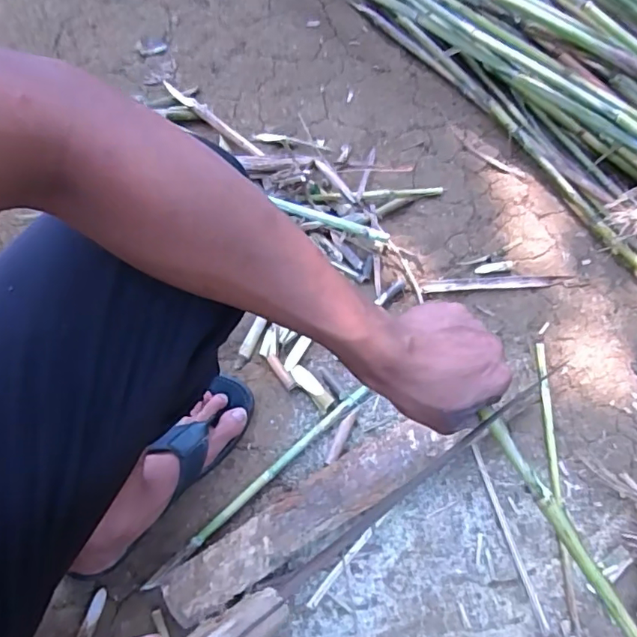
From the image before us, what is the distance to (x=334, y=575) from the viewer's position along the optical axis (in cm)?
63.1

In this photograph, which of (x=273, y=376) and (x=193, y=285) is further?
(x=273, y=376)

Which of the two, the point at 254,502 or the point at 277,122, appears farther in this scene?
the point at 277,122

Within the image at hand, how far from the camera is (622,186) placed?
83.1 cm

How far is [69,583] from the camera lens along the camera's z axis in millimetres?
598

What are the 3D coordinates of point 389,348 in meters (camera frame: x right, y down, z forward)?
(0.048, 0.020, 0.365)

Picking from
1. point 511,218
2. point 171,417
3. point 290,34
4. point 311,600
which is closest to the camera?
point 171,417

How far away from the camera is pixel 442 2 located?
2.758 ft

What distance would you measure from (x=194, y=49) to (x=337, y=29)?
0.846 feet

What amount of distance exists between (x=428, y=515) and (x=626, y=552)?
0.799 feet

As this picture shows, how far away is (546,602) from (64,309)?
0.619 meters

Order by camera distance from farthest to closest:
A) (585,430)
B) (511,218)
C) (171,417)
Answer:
(511,218), (585,430), (171,417)

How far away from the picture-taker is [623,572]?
0.648 meters

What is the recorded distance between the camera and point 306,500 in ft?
1.999

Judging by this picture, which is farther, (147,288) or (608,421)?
(608,421)

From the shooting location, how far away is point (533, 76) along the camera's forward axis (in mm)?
844

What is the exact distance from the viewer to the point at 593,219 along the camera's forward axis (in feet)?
2.669

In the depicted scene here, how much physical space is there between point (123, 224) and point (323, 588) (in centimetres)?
51.4

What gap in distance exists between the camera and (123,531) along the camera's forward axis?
21.45 inches

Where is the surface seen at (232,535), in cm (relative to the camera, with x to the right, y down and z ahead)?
(-9.6, 24.4, 60.8)

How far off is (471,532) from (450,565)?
0.048 meters

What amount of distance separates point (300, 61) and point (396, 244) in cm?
38.9

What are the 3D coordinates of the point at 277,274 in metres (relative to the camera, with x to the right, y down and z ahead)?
(-0.024, -0.026, 0.317)
